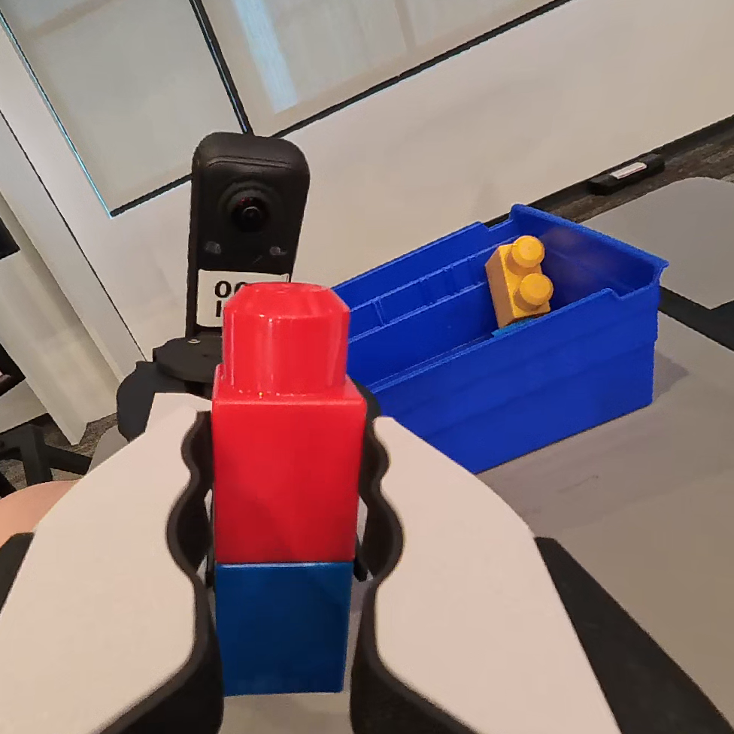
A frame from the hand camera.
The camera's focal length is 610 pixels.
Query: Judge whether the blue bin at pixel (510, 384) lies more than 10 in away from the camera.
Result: yes
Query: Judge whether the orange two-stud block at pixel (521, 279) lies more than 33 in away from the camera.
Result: no
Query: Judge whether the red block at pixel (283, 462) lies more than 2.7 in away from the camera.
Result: yes
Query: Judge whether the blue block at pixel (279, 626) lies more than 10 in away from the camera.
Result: no
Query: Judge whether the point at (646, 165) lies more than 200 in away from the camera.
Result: no
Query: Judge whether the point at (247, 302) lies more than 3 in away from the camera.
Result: yes
